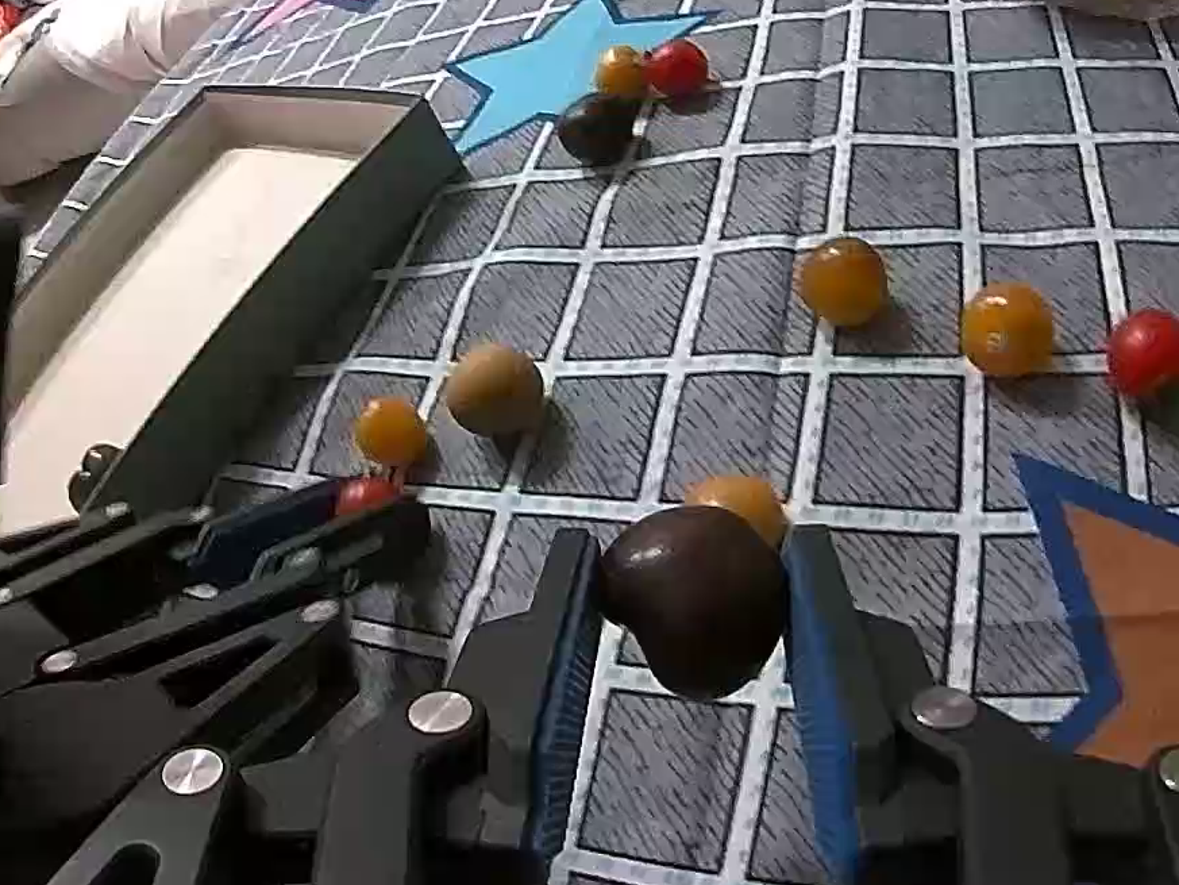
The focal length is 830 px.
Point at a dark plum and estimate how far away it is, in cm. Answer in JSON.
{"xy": [694, 600], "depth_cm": 10.9}
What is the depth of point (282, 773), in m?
0.071
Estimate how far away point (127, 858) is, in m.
0.052
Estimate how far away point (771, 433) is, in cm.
20.5
